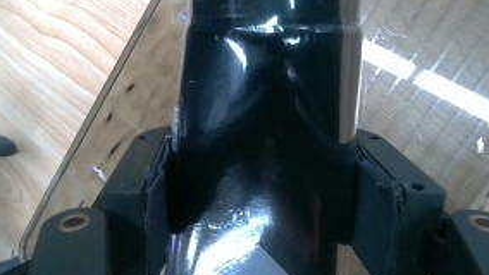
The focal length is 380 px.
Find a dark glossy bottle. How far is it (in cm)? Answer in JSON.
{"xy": [260, 189], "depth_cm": 7.9}
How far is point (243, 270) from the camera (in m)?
0.079
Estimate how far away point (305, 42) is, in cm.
7.5
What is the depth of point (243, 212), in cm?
7.9
